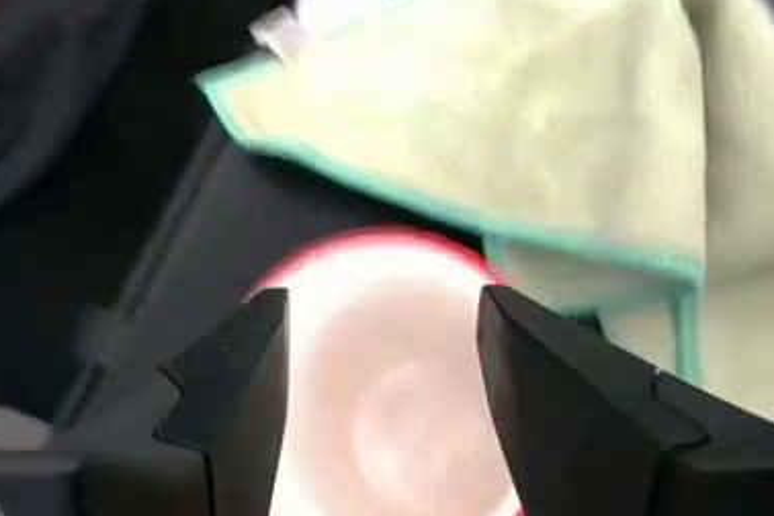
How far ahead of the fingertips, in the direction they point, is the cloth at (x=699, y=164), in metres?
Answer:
Estimated 0.096 metres.
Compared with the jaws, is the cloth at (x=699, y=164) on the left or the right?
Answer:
Confirmed: right.
